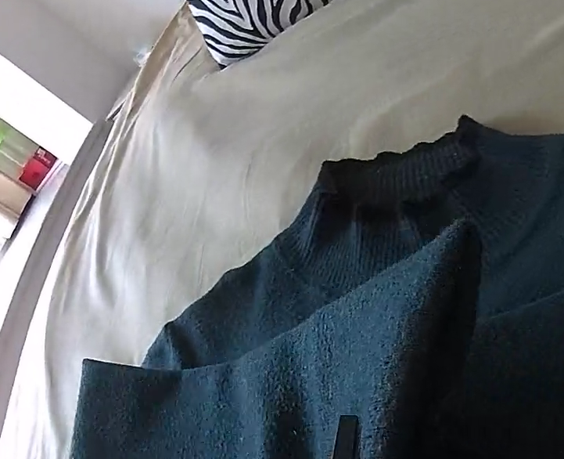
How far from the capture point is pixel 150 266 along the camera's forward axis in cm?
45.7

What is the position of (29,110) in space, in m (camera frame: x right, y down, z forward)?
(-1.162, -0.570, 1.948)

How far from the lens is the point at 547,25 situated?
0.26 meters

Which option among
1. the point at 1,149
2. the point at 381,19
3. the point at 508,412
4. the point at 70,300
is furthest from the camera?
the point at 1,149

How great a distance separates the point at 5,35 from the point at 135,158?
5.382ft

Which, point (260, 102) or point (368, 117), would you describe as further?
point (260, 102)

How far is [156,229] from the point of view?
499 millimetres

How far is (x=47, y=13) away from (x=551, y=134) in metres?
2.36

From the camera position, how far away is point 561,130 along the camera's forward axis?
0.697 ft

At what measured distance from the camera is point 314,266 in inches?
10.58

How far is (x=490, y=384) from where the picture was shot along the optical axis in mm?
156

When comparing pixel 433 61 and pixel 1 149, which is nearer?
pixel 433 61

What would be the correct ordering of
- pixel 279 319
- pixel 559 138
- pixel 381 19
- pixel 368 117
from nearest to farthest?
1. pixel 559 138
2. pixel 279 319
3. pixel 368 117
4. pixel 381 19

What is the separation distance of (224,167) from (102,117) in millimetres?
1740

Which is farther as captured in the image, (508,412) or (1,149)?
(1,149)

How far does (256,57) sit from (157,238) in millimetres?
284

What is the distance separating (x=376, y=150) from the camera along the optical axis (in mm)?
305

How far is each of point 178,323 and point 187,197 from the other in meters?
0.18

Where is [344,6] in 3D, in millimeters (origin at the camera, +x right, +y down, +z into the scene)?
(62, -262, 523)

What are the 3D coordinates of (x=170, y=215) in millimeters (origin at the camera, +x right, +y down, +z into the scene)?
(-114, -17, 491)

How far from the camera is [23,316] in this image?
1383 millimetres

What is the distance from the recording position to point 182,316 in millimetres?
338

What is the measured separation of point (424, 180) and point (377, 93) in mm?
132
